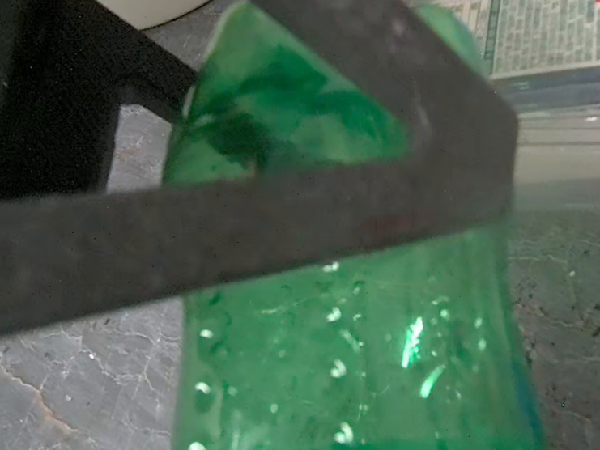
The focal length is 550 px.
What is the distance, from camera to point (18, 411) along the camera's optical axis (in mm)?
264

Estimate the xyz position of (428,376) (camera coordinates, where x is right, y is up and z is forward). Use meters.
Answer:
(0.016, -0.018, 0.066)

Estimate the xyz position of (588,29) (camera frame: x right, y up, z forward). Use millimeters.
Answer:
(77, 49, 138)

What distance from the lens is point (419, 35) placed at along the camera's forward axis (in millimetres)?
65

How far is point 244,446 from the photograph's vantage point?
66mm

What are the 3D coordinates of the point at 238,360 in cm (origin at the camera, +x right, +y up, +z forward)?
(-0.7, -1.6, 7.1)

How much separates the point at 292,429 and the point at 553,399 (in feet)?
0.414

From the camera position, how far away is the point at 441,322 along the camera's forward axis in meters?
0.069

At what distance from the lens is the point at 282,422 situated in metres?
0.066

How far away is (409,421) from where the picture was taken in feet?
0.210

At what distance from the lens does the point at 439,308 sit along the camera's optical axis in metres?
0.069

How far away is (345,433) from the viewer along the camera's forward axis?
64mm

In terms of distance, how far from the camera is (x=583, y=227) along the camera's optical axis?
175 mm
